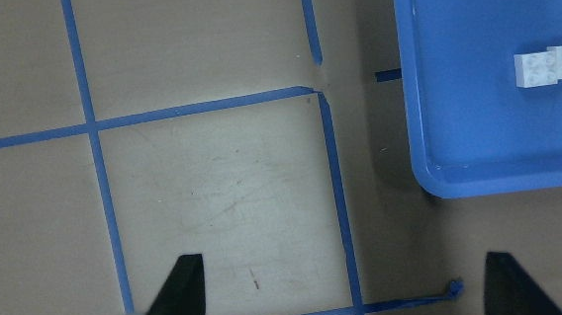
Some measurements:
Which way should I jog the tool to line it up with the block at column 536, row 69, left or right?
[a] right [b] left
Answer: a
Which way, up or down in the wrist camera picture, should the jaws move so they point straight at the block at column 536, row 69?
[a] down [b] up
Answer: b
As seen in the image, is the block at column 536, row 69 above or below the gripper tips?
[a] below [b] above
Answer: b
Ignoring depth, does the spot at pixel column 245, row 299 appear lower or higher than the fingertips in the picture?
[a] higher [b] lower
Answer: b
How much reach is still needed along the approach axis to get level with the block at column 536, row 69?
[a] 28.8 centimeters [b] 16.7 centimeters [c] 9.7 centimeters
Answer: a
